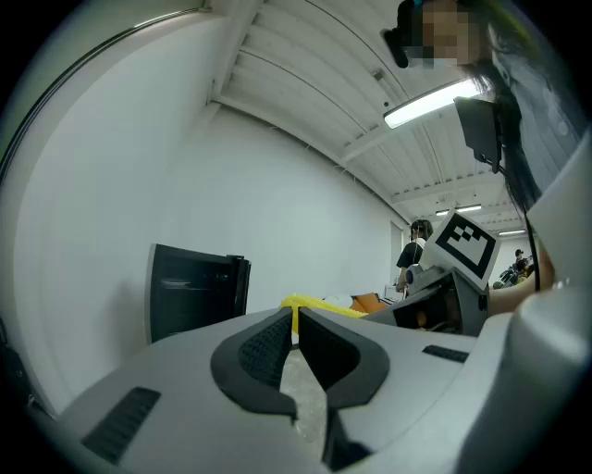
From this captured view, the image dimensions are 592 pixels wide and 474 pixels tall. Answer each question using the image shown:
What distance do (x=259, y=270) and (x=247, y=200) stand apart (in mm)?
706

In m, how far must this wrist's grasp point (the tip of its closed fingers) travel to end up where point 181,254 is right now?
0.556

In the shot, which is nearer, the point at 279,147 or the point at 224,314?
the point at 224,314

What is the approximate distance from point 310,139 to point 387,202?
2.190 meters

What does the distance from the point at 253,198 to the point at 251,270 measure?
71.7cm

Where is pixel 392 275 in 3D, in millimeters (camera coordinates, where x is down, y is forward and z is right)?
(871, 2777, 2198)

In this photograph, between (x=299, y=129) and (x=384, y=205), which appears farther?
(x=384, y=205)

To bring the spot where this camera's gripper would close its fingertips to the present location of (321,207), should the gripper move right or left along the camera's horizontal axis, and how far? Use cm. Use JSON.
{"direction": "right", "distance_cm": 32.0}

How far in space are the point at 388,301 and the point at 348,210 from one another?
1.876m

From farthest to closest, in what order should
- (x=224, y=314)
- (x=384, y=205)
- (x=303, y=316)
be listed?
(x=384, y=205), (x=224, y=314), (x=303, y=316)

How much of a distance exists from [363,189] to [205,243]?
2639 millimetres

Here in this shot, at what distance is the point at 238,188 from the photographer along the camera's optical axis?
1282 millimetres

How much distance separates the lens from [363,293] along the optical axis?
7.002ft

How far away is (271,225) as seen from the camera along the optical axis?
4.683 feet

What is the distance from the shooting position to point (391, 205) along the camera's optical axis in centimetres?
283.2

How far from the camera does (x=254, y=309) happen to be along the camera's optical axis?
1248mm

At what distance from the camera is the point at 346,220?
2.041 metres

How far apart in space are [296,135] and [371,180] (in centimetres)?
165.1

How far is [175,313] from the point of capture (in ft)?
1.931

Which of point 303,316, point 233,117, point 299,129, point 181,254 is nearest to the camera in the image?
point 303,316

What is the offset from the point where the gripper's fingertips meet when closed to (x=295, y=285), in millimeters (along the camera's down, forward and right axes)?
(481, 1390, -20)

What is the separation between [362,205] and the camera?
2327mm

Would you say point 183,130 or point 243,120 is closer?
point 183,130

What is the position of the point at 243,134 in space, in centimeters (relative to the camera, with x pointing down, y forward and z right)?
(-119.1, 134.6, -61.1)

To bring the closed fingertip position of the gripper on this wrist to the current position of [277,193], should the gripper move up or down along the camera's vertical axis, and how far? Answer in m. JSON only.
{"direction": "up", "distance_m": 0.547}

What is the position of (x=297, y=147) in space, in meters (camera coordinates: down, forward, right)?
(-1.231, 1.719, 0.010)

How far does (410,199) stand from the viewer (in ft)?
8.166
